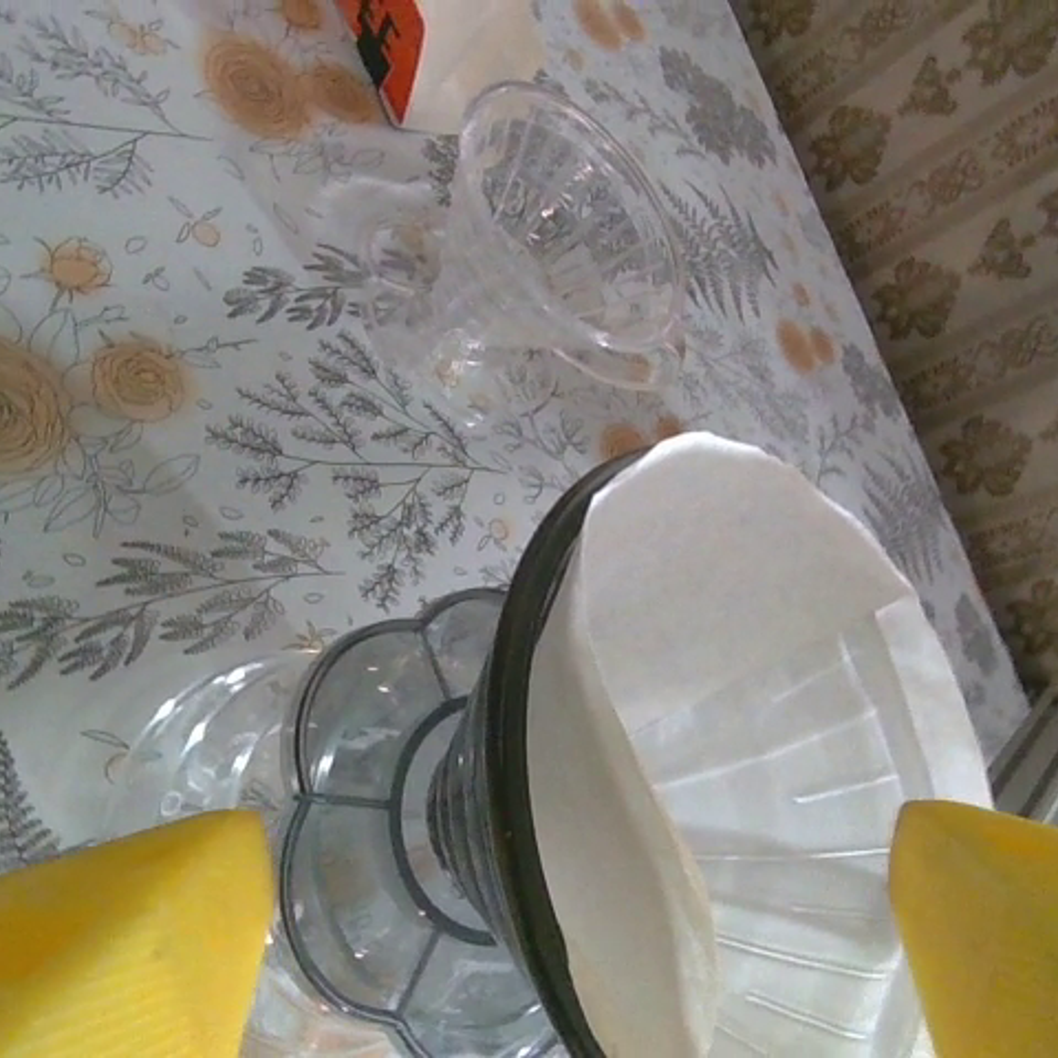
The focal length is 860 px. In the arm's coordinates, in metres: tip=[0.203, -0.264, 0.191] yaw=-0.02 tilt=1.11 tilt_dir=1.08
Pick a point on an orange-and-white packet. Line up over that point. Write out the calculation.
Orange-and-white packet: at (435, 42)
Going straight down, the gripper lands at: (566, 846)
Offset right in the picture ≈ 0.039 m, ignoring height (the point only appears left of the landing spot because of the viewpoint)
Offset up in the picture ≈ 0.318 m
Picture right, in the arm's axes = (cos(yaw), sin(yaw)) = (cos(-0.02), sin(-0.02)) = (1.000, -0.020)
Picture up, in the arm's axes = (-sin(yaw), cos(yaw)) = (0.020, 1.000)
Move = offset right × picture right + offset up × picture up = 0.039 × (1.000, -0.020) + 0.318 × (0.020, 1.000) = (0.045, 0.317) m
Goal = tip + move = (0.203, -0.264) + (0.045, 0.317) = (0.248, 0.053) m
Length of the move = √(0.045² + 0.317²) = 0.320 m
Lined up to begin with (within 0.02 m)? 0.320 ≥ 0.02, so no
